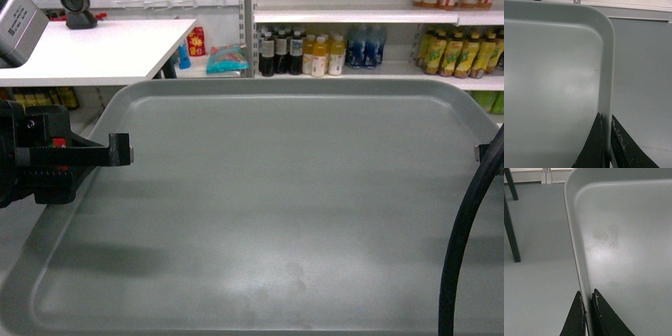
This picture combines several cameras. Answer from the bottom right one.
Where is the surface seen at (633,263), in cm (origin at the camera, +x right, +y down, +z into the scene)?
(3.0, 0.8, 11.8)

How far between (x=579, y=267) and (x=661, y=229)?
7.5cm

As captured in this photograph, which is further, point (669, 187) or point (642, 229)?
point (669, 187)

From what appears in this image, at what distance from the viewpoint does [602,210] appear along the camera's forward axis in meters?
0.133

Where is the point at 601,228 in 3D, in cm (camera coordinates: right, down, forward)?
(0.9, -1.8, 12.6)

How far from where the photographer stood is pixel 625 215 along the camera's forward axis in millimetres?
135

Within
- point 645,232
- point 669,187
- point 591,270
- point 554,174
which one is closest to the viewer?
point 591,270

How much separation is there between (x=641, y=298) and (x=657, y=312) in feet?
0.040

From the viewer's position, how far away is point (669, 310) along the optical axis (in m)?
0.107

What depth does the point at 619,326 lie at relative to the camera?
0.070m

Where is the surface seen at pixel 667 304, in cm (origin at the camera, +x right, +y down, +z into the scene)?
(4.9, 3.2, 10.8)

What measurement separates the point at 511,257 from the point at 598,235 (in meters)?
1.015

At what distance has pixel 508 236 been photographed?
88.1 centimetres

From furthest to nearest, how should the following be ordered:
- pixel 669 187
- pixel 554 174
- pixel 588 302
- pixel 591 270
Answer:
pixel 554 174 → pixel 669 187 → pixel 591 270 → pixel 588 302

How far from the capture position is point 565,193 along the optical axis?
0.125 m

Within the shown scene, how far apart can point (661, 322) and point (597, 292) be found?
0.047 m

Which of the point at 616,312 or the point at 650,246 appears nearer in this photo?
the point at 616,312

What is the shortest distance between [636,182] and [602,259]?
3.10 inches

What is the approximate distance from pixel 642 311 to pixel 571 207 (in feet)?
0.279

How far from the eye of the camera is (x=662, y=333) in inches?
3.92

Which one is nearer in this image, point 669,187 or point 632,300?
point 632,300

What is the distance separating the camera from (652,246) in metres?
0.127

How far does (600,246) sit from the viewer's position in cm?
11.9
